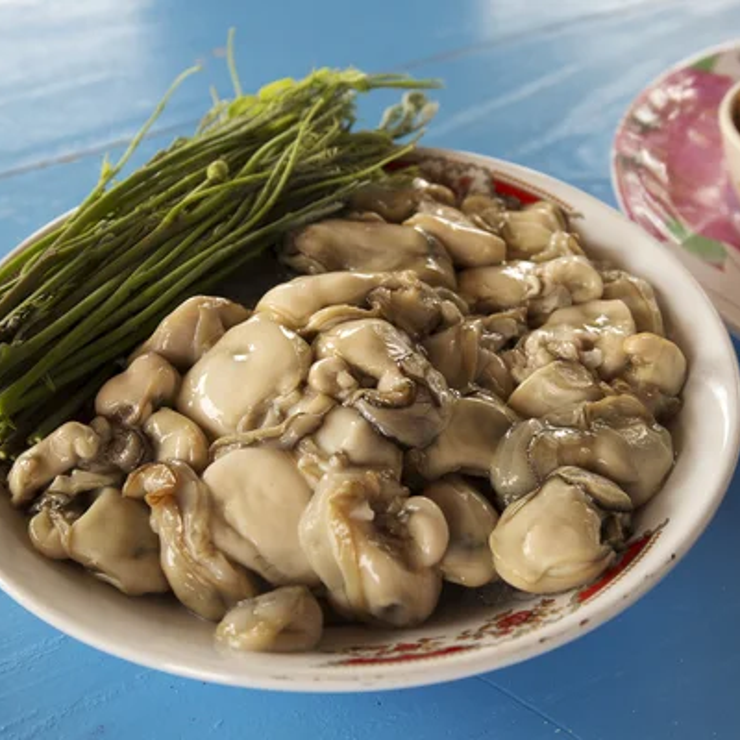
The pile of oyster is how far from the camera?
approximately 41.5 centimetres
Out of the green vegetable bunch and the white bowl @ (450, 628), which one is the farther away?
the green vegetable bunch
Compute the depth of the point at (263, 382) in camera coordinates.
approximately 42.9 centimetres
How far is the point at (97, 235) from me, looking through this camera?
approximately 46.8 centimetres
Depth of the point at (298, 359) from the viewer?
approximately 43.1 centimetres
